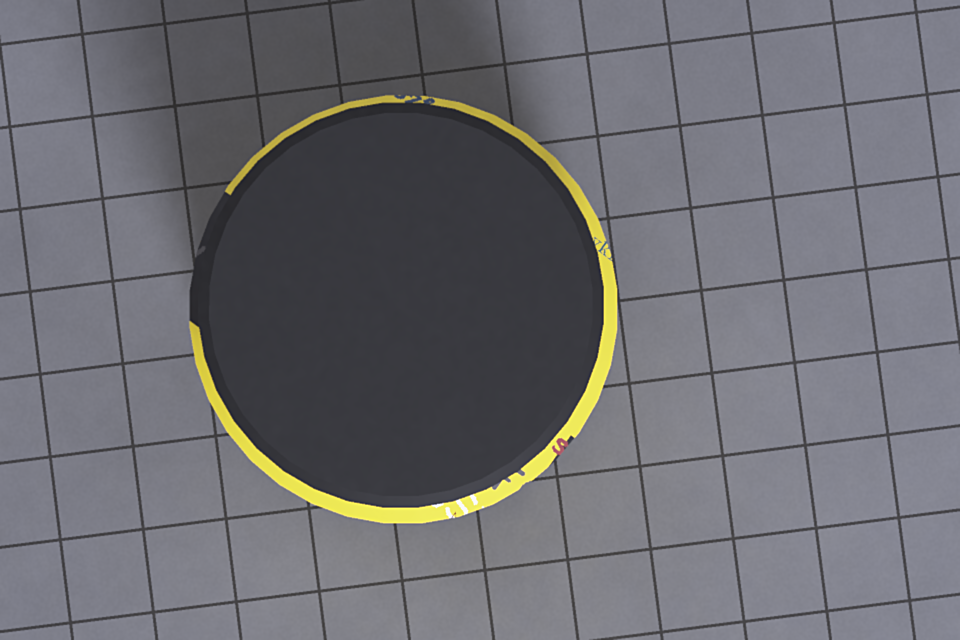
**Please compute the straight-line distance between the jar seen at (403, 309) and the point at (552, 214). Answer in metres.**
The distance is about 0.029 meters.

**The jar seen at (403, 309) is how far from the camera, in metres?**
That's 0.561 meters.

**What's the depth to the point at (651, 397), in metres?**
0.681 meters from the camera.

